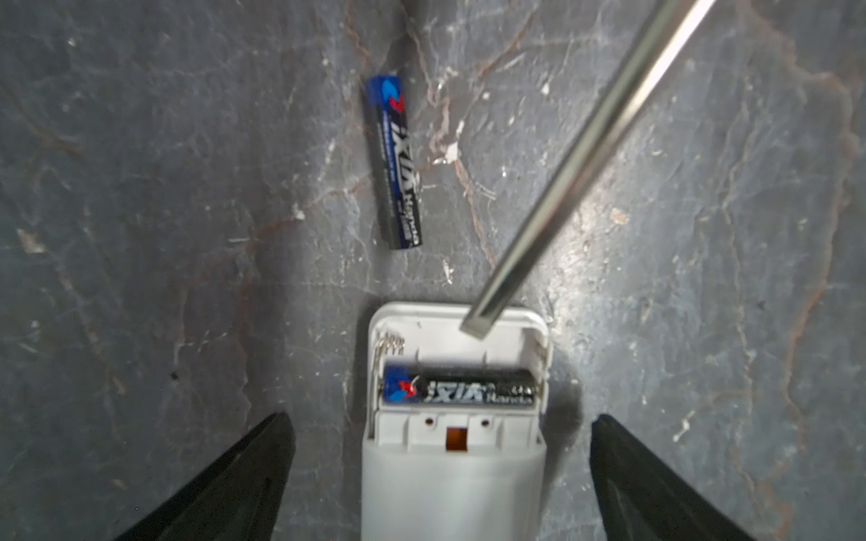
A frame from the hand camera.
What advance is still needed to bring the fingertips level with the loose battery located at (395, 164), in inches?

approximately 0.8 inches

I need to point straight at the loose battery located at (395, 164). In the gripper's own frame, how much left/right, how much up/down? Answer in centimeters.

left by 1.0 centimeters, up by 7.3 centimeters

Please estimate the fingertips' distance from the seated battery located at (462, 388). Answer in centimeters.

approximately 2.1 centimeters

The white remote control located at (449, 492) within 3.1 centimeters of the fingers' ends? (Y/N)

Y

